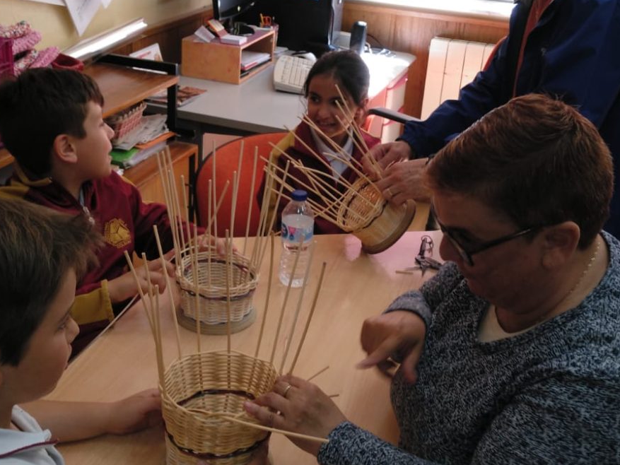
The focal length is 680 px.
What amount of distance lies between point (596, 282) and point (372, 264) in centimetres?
79

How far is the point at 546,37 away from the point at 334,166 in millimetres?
793

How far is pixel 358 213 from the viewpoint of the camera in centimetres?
169

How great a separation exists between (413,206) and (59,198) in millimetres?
893

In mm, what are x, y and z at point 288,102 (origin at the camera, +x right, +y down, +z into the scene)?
(-97, -575, 3010)

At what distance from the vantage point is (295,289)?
62.8 inches

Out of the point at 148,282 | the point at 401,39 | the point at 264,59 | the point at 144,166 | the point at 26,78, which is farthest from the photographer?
the point at 401,39

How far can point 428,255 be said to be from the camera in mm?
1743

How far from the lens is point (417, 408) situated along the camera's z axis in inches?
42.3

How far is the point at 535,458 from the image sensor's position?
835 millimetres

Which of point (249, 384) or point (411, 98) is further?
point (411, 98)

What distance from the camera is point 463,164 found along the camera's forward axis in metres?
0.92

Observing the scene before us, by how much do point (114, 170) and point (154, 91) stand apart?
1.36 feet

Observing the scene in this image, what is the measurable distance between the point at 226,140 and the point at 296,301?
1.07 meters

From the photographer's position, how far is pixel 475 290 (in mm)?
1023

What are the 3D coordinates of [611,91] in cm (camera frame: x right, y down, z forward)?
(70, -33, 160)

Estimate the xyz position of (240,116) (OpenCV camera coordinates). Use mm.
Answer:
(-289, -479, 2797)

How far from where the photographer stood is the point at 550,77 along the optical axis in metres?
1.62

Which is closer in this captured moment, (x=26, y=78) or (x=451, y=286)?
(x=451, y=286)

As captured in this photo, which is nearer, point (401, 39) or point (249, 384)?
point (249, 384)

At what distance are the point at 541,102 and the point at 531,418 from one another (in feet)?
1.42

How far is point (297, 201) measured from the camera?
5.39 feet

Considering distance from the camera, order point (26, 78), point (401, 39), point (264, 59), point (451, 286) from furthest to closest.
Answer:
1. point (401, 39)
2. point (264, 59)
3. point (26, 78)
4. point (451, 286)
